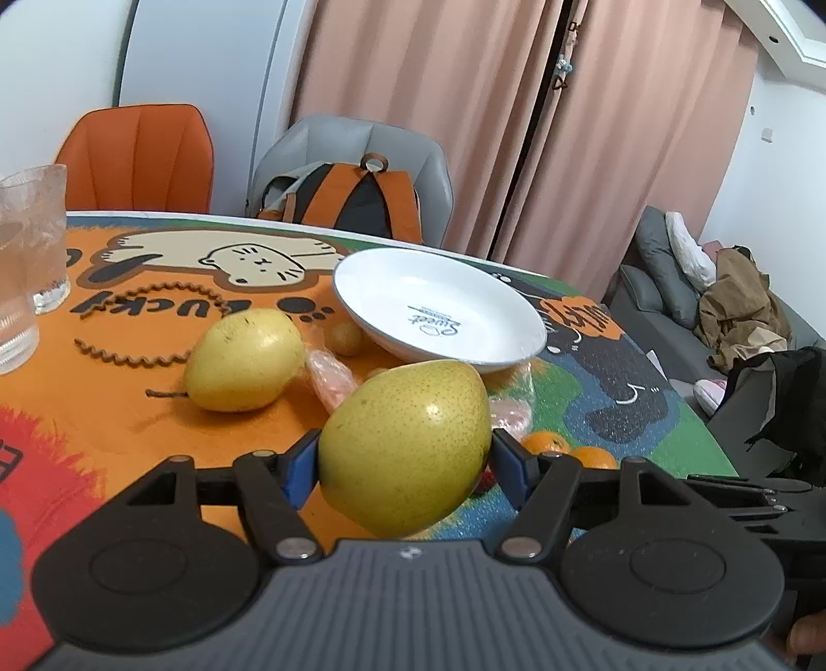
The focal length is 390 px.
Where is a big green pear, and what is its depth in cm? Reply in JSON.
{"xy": [406, 444], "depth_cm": 11.5}
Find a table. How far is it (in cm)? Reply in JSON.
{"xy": [671, 413], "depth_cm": 36.3}
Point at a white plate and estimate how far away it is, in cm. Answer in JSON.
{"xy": [517, 356], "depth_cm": 30.6}
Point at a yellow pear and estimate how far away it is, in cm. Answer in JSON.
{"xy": [243, 362], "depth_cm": 20.2}
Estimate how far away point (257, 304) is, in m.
0.336
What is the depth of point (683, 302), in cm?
167.6
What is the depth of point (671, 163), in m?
1.594
